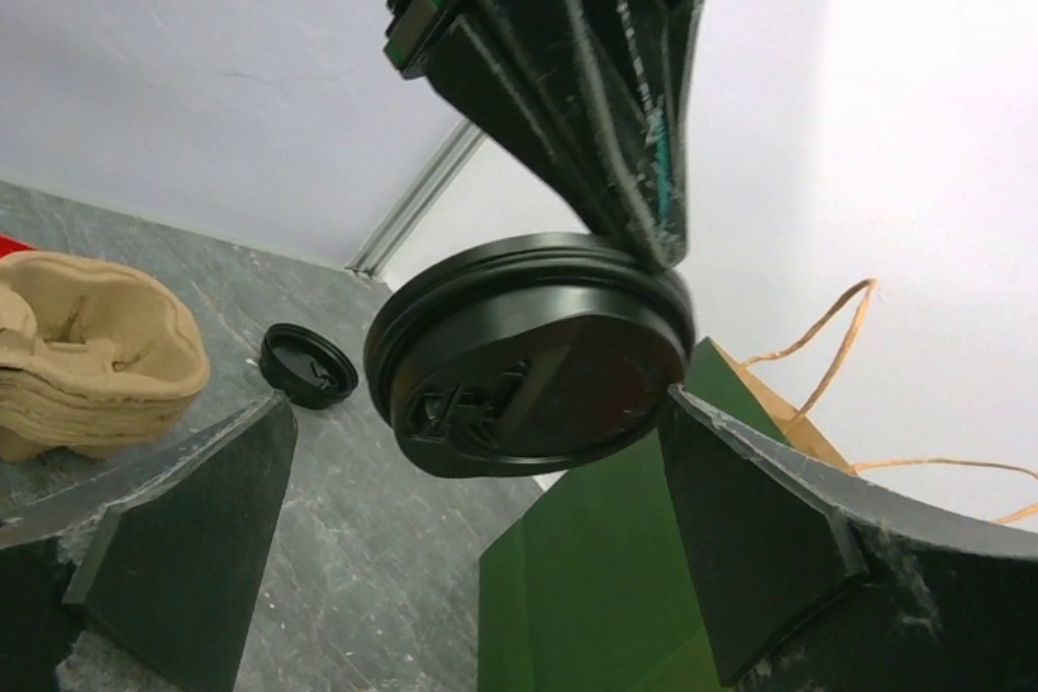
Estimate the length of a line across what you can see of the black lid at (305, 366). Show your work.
Physical span ≈ 8.8 cm
Endpoints: (266, 334), (344, 399)
Span in pixels = √((344 − 266)² + (399 − 334)²) = 102 px
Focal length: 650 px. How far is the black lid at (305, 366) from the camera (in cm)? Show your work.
Distance = focal length × physical span / span in pixels = 650 × 8.8 / 102 = 56.1 cm
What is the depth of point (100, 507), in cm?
8.2
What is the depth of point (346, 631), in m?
0.405
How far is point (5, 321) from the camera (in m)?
0.300
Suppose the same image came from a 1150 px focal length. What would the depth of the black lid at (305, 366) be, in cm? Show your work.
Distance = focal length × physical span / span in pixels = 1150 × 8.8 / 102 = 99.2 cm
